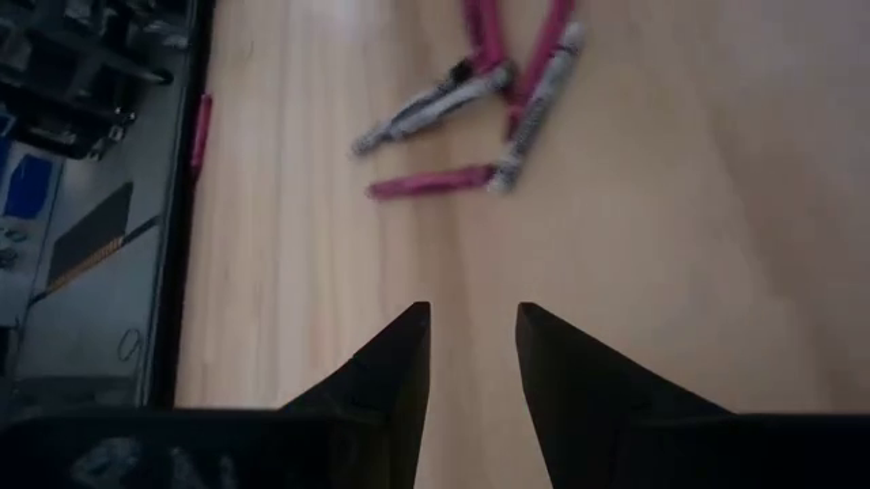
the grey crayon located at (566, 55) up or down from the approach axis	up
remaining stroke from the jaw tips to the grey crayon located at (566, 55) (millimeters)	116
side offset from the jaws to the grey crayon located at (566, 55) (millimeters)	right by 46
